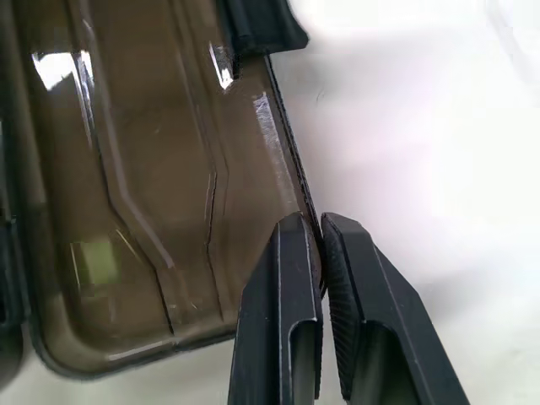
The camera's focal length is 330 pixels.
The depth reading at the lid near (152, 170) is 4.2 in.
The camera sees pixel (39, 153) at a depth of 4.1 in.
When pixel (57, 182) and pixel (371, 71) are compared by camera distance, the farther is pixel (371, 71).
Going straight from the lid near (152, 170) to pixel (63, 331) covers 2.1 in.
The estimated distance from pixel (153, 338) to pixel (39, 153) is 2.7 in.
